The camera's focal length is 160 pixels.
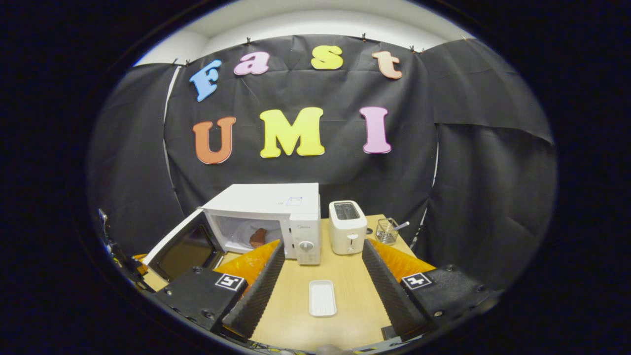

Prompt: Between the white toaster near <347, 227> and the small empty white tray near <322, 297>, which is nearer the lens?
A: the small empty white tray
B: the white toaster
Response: A

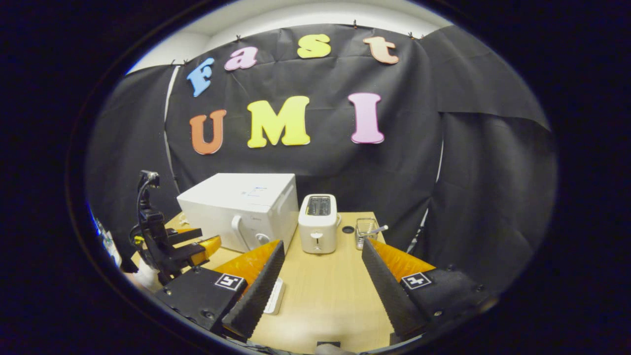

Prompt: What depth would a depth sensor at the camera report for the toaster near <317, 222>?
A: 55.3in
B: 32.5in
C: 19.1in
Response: C

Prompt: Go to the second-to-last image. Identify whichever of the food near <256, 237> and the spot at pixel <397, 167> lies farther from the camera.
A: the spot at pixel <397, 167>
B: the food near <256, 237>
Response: A

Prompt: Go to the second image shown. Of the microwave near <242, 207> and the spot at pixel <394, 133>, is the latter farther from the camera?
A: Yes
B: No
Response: A

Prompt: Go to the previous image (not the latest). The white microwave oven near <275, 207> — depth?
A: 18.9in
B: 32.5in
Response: A

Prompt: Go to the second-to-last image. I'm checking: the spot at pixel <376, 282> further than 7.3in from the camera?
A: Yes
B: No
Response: B

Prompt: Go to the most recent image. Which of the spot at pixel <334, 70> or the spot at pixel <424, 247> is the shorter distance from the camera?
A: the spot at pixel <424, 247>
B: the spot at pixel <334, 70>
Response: B

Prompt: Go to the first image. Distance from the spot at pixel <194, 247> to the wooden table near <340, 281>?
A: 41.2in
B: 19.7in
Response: B

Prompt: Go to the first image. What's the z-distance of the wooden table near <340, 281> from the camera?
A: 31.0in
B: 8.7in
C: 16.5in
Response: C

